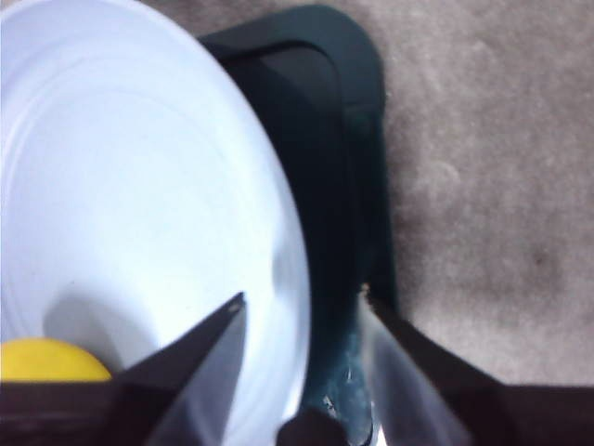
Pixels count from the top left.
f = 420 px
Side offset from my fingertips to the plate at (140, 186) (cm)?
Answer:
Should be 7cm to the left.
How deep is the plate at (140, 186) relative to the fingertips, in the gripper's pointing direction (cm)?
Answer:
6cm forward.
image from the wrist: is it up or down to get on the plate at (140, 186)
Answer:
Up, toward the plate at (140, 186).
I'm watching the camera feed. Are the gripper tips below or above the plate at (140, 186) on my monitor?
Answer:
In the image, the gripper tips are below the plate at (140, 186).
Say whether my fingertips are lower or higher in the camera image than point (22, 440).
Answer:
In the camera image, the fingertips appear higher than point (22, 440).
